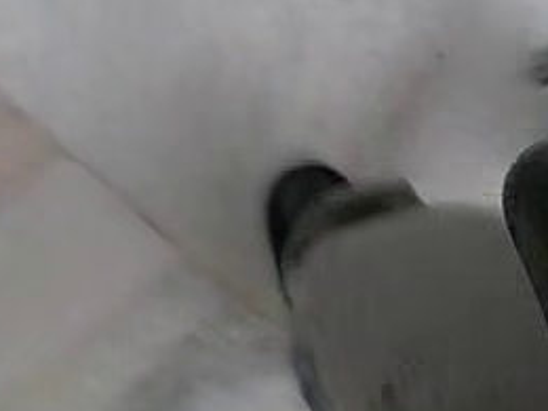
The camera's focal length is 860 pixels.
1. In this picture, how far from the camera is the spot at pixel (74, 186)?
roughly 0.596 metres
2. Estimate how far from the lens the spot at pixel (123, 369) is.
roughly 0.624 metres
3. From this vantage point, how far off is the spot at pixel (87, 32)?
roughly 0.578 metres
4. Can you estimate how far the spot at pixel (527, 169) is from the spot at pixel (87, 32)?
roughly 0.514 metres
